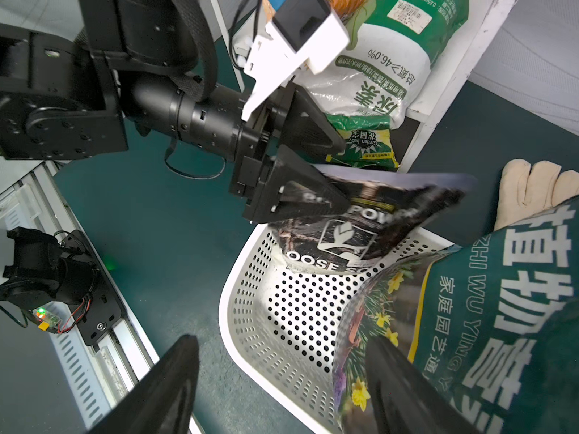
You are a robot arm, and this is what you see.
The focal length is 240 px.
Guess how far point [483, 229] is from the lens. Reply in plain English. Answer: Around 40.8 cm.
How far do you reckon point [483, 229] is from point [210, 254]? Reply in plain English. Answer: Approximately 45.1 cm.
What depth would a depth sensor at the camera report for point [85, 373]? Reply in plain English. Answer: About 36.9 cm.
